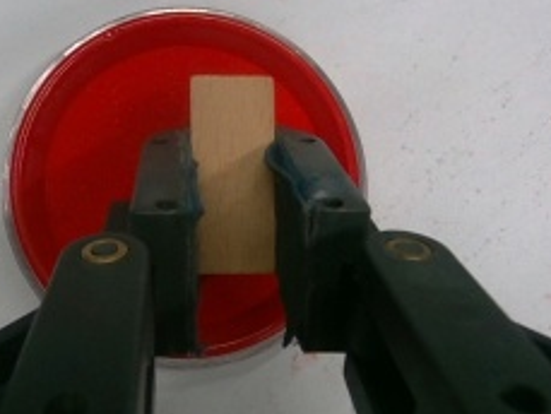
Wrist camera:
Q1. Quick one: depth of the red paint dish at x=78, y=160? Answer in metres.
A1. Roughly 0.107 metres

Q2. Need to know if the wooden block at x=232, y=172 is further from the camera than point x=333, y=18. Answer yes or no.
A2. No

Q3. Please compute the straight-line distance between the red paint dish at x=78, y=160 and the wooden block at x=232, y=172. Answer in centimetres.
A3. Roughly 3.5 centimetres

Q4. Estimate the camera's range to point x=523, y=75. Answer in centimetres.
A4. Roughly 14.5 centimetres

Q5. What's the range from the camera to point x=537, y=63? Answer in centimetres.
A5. Roughly 14.6 centimetres

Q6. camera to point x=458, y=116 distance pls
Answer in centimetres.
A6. Roughly 14.0 centimetres

